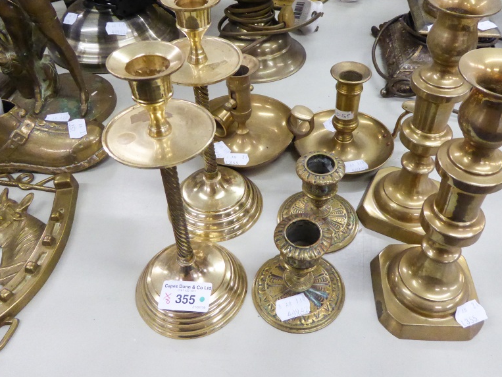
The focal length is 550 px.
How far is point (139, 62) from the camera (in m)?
0.437
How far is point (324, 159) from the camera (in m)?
0.633
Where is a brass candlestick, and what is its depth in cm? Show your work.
Pixel: (166, 152)
Edge pixels: (139, 44), (202, 334)
Size in the image = √((202 − 139)² + (334 − 44)²) = 297 px
True size ≈ 25.0 cm
Distance from the camera = focal length × true size ÷ size in the image = 550 × 25.0 ÷ 297 = 46.3 cm
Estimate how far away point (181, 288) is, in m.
0.584
